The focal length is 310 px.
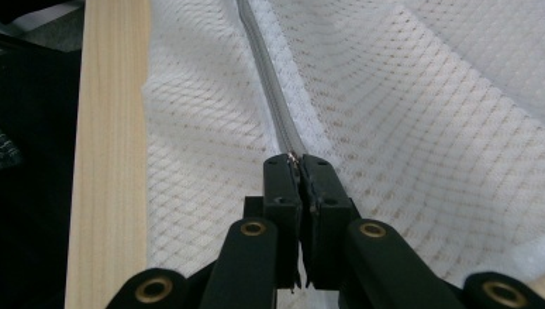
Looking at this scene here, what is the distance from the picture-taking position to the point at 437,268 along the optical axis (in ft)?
0.329

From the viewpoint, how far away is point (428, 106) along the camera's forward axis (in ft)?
0.507

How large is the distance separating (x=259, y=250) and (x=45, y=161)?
244 mm

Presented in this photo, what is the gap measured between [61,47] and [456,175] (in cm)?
149.5

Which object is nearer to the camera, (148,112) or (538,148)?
(538,148)

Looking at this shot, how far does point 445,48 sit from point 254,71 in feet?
0.343

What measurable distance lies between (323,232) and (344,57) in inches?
4.91

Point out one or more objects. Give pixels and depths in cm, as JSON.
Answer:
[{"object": "grey zipper", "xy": [265, 86], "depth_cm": 15.2}]

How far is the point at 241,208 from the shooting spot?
0.141m

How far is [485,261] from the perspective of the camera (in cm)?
10.0

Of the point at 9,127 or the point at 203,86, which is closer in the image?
the point at 203,86

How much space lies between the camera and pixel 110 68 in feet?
0.652

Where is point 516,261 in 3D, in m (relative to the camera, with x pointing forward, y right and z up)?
(0.099, 0.078, -0.034)

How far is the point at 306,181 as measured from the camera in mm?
86

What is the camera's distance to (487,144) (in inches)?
5.48

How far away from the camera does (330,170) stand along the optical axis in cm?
9.0

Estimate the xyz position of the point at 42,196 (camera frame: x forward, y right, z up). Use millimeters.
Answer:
(233, -180, -33)

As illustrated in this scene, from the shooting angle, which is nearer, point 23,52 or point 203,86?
point 203,86
